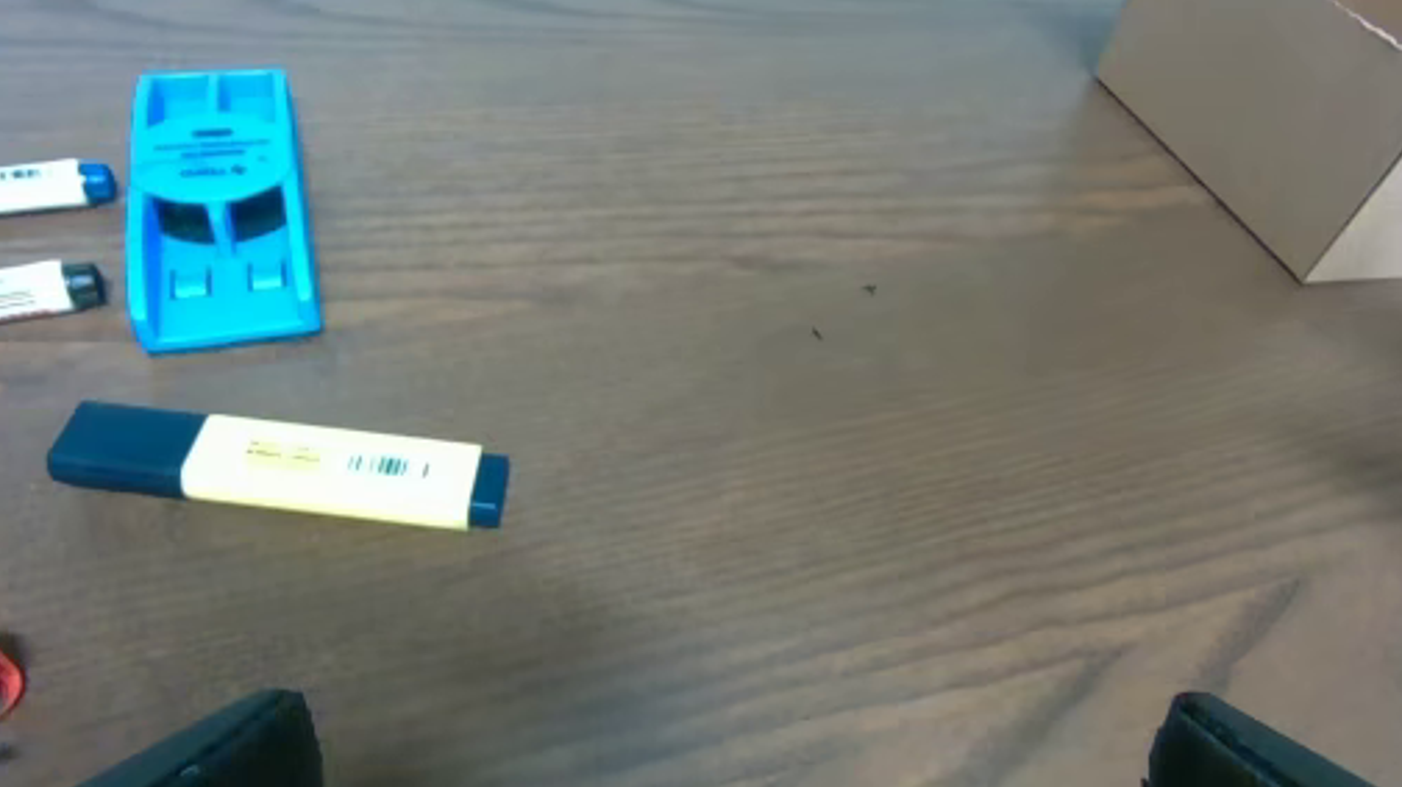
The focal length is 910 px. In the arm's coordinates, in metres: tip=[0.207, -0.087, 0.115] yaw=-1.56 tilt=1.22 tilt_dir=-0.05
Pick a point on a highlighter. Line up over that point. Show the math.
Highlighter: at (129, 449)
Spot straight below the gripper: below the picture
Error right in the picture ≈ -0.142 m
Error up in the picture ≈ 0.115 m
Picture right, in the arm's axes = (cos(yaw), sin(yaw)) = (cos(-1.56), sin(-1.56)) = (0.011, -1.000)
Picture up, in the arm's axes = (-sin(yaw), cos(yaw)) = (1.000, 0.011)
Move = error right × picture right + error up × picture up = -0.142 × (0.011, -1.000) + 0.115 × (1.000, 0.011) = (0.113, 0.143) m
New position = tip + move = (0.207, -0.087) + (0.113, 0.143) = (0.320, 0.056) m
Length of the move = √(0.113² + 0.143²) = 0.182 m
Lined up already (within 0.02 m)? 0.182 ≥ 0.02, so no
